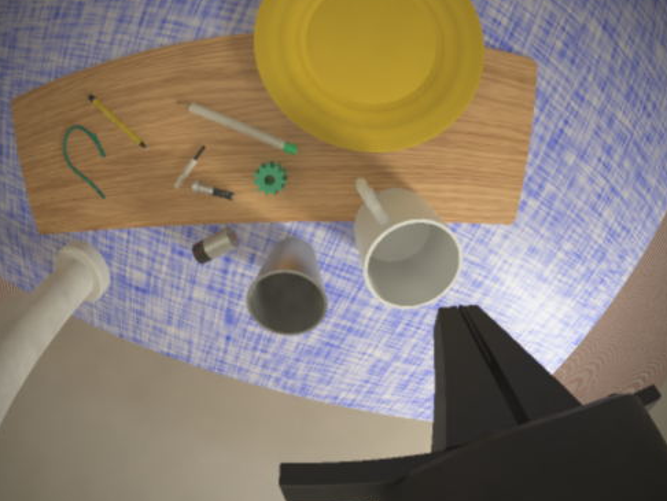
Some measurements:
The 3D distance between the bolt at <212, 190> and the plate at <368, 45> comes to 21.5 cm.
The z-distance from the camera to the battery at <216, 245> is 34.1 cm.
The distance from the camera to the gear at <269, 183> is 32.5 cm.
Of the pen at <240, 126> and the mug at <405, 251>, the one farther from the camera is the mug.
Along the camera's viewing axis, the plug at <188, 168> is 31.5 cm out.
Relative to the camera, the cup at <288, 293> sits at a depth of 36.5 cm.
